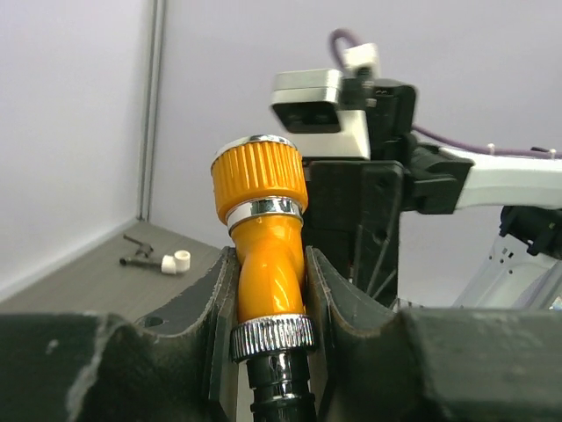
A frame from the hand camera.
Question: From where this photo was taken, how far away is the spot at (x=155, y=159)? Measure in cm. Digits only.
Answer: 92.6

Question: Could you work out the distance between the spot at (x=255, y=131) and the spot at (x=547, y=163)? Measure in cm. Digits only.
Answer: 57.9

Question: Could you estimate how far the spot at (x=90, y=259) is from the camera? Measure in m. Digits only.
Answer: 0.748

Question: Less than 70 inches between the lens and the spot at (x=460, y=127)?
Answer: yes

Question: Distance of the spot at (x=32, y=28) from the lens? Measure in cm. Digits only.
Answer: 55.0

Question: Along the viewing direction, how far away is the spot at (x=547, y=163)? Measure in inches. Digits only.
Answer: 15.3

